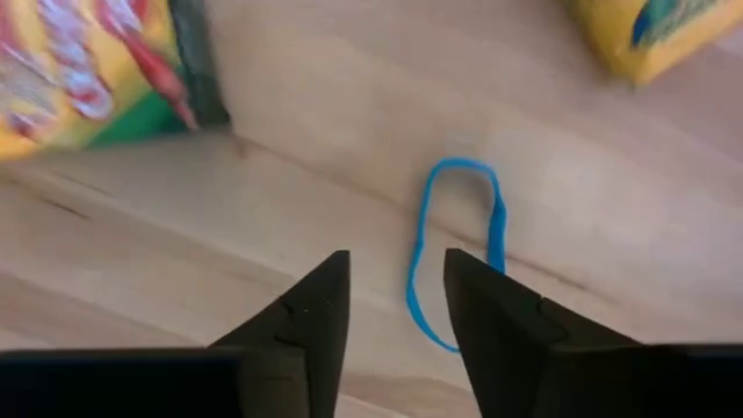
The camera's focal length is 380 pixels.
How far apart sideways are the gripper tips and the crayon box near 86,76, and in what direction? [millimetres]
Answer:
That's 94 millimetres left.
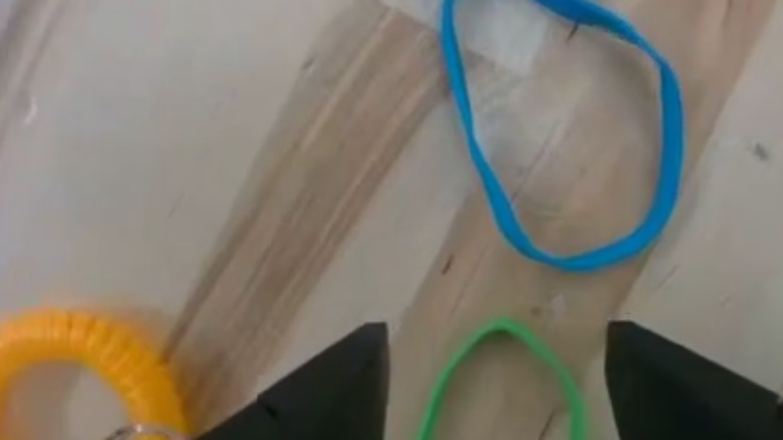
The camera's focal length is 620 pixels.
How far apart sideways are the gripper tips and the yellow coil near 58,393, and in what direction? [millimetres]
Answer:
That's 93 millimetres left.
